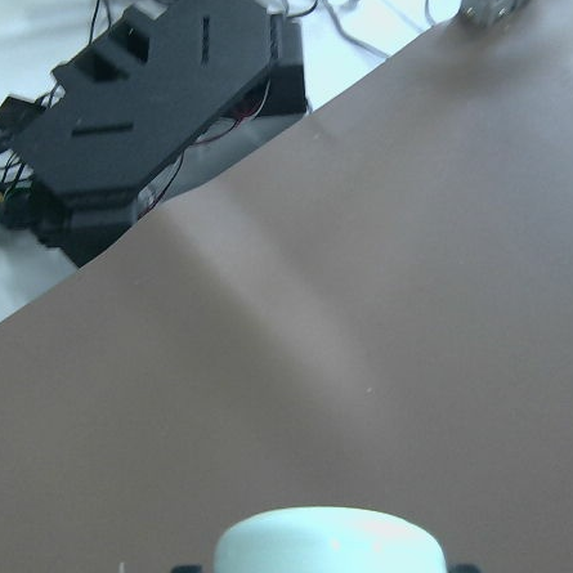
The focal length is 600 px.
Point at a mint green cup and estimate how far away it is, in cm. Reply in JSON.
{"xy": [327, 541], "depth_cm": 13.1}
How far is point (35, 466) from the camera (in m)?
0.407
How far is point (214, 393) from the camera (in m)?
0.417
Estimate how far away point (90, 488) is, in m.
0.398
